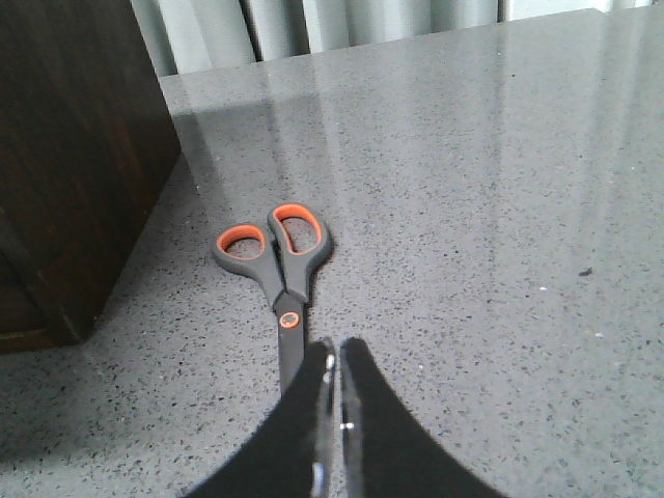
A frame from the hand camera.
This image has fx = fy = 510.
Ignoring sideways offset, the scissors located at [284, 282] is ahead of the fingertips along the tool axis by 0.18 m.
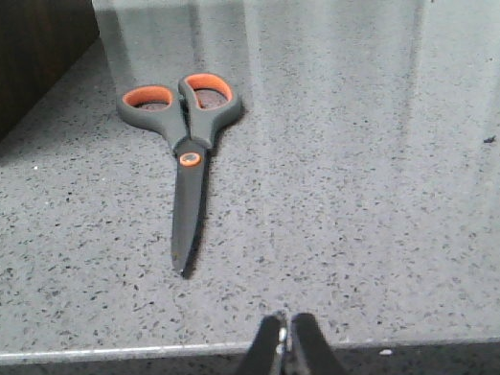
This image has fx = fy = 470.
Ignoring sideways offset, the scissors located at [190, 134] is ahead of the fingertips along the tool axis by 0.18 m.
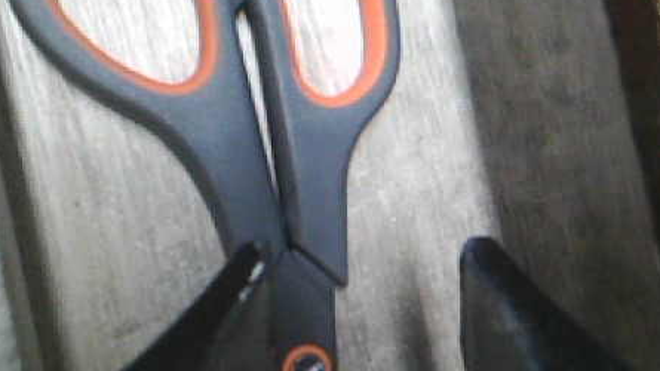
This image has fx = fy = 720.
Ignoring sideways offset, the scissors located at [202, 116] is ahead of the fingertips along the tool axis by 0.03 m.
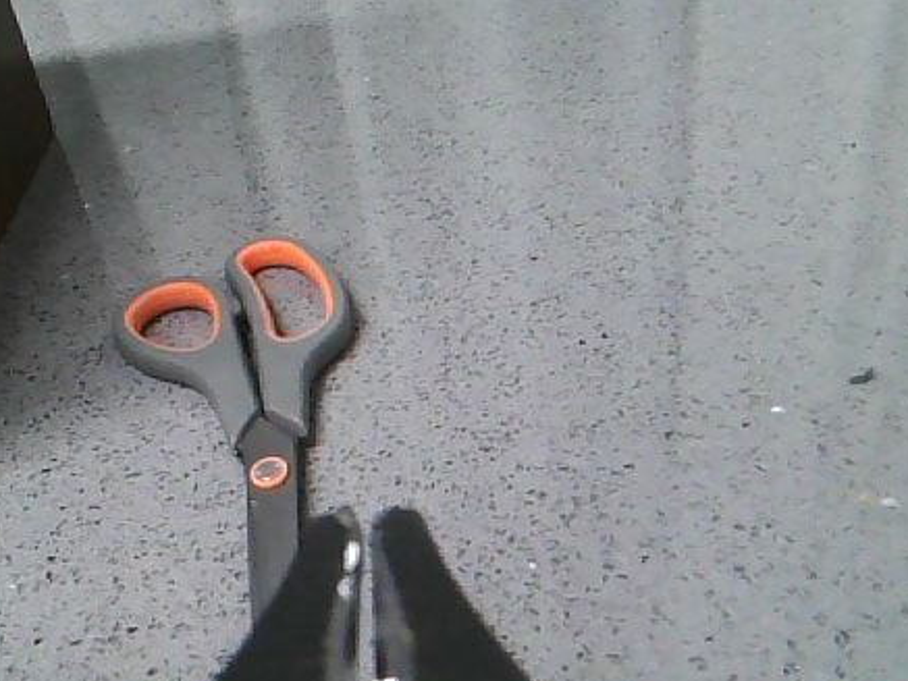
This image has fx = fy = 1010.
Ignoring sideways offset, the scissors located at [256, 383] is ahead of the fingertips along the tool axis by 0.19 m.
